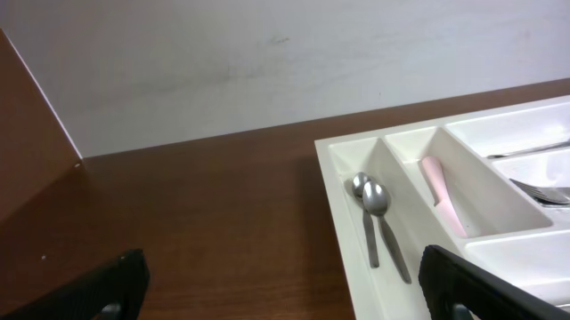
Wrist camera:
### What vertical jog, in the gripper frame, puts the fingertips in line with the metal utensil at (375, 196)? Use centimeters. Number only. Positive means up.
-11.6

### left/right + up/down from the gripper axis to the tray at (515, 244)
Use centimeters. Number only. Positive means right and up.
+18.1, -8.6

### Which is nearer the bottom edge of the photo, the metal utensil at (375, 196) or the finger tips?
The finger tips.

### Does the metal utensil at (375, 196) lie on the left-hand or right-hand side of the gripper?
right

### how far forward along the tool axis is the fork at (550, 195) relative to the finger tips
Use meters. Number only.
0.192

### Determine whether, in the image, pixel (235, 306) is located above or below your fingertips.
Below.

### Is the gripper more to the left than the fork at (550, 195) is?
Yes.

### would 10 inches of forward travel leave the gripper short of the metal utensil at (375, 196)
No.

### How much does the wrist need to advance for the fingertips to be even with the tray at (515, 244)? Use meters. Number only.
0.104

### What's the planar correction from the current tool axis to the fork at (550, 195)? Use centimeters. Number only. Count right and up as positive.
+28.6, -9.7

